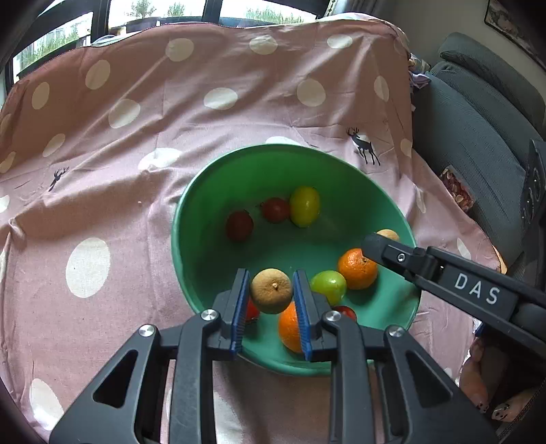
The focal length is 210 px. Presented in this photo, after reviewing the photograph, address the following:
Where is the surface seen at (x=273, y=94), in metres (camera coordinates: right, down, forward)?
(-0.001, -0.281, 0.393)

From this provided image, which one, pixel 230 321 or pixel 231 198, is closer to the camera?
pixel 230 321

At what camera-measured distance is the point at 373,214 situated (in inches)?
8.34

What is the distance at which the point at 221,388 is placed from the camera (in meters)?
0.105

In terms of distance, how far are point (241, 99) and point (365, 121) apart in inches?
11.24

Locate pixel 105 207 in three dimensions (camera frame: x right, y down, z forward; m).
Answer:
(-0.194, -0.019, 0.184)

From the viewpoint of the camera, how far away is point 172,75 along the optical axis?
319 millimetres

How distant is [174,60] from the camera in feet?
1.026

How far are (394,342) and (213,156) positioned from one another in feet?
0.981

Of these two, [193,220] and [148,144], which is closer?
[193,220]

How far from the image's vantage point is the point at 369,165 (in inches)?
15.34

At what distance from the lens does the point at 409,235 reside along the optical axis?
0.562 ft

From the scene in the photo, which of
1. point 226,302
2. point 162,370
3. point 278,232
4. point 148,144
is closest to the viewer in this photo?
point 162,370

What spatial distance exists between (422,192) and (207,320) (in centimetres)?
50.6

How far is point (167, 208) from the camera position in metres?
0.181

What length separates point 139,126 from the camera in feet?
0.908

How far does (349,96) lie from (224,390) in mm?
537
